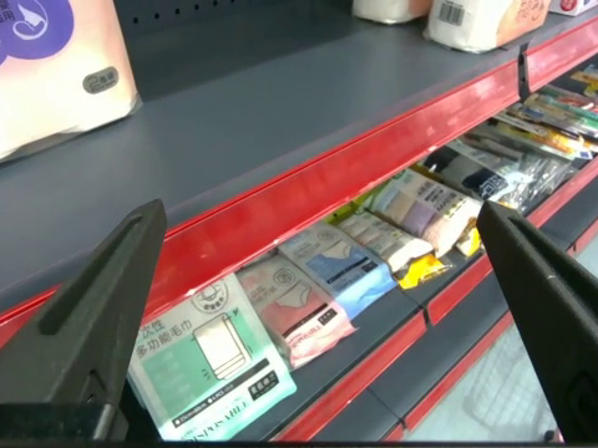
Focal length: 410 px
the point at x=14, y=301 depth: 0.18m
the point at x=567, y=39 depth: 0.45m
the point at x=65, y=54 depth: 0.25m
the point at x=445, y=200 depth: 0.76m
the point at x=411, y=285 depth: 0.71m
the point at x=186, y=44 depth: 0.43m
the point at x=157, y=118 depth from viewpoint: 0.31m
